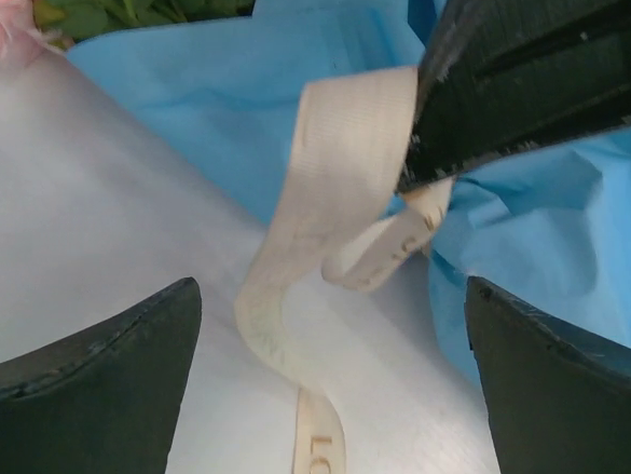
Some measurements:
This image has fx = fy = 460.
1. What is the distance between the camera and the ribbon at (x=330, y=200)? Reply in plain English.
Looks like 11.2 centimetres.
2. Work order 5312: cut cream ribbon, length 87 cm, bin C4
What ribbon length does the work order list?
The work order lists a length of 87 cm.
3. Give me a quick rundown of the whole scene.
A pale ribbon loops and twists down from a dark object at the upper right onto a white surface. Crumpled light blue material lies behind it, with a bit of green and pink in the top left corner. Two dark gripper fingers show at the lower left and right edges.
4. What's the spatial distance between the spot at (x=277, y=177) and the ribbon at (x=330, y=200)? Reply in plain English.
About 9.9 centimetres apart.
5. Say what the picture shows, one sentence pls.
A cream ribbon-like strip with some lettering hangs by a dark gripper over a white surface, with crumpled blue material behind it.
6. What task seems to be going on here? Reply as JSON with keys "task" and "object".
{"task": "handling a strip of ribbon", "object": "cream ribbon with lettering"}
